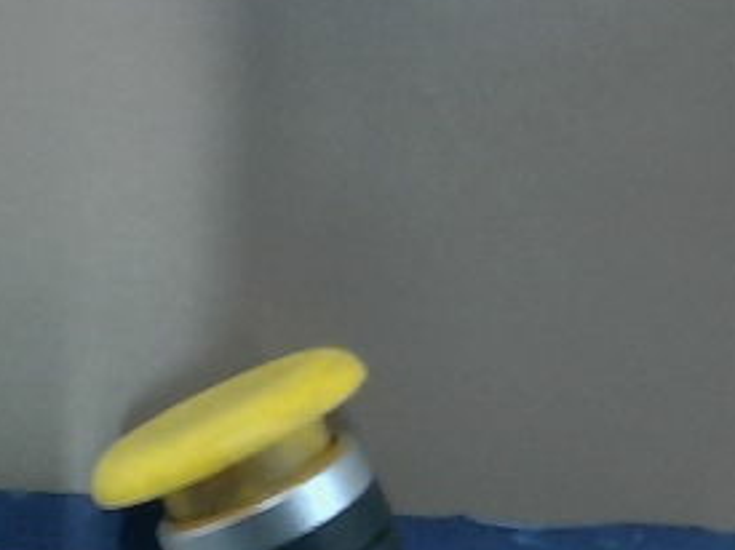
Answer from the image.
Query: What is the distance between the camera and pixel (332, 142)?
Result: Seen from the camera, pixel (332, 142) lies at a depth of 18.4 centimetres.
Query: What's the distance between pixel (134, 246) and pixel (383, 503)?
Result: From pixel (134, 246) to pixel (383, 503) it is 5.3 centimetres.
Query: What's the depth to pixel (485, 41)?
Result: The range from the camera to pixel (485, 41) is 18.7 centimetres.
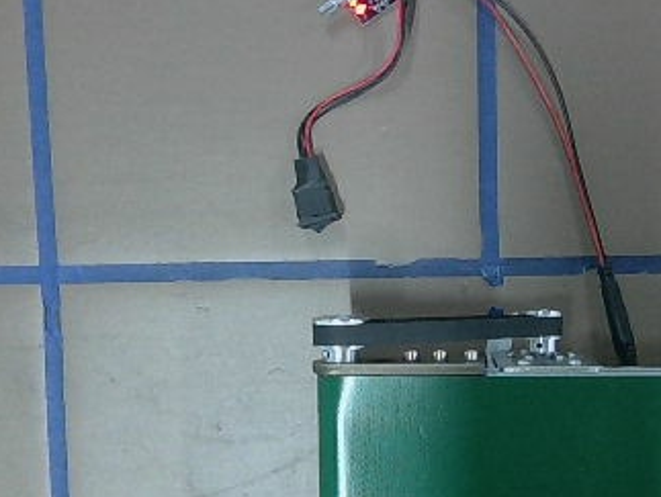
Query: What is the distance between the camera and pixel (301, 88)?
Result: Seen from the camera, pixel (301, 88) lies at a depth of 51.5 centimetres.
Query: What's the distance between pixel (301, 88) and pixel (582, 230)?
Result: From pixel (301, 88) to pixel (582, 230) it is 16.8 centimetres.
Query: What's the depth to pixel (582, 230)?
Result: The range from the camera to pixel (582, 230) is 50.1 centimetres.
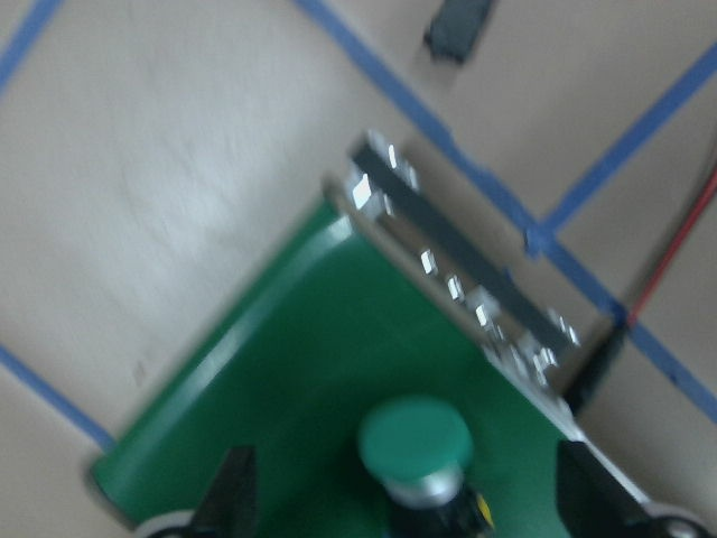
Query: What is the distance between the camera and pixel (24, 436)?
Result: Seen from the camera, pixel (24, 436) lies at a depth of 29.8 centimetres.
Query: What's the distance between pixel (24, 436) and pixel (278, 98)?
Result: From pixel (24, 436) to pixel (278, 98) it is 24.1 centimetres.
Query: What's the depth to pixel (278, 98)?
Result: The range from the camera to pixel (278, 98) is 25.4 centimetres.
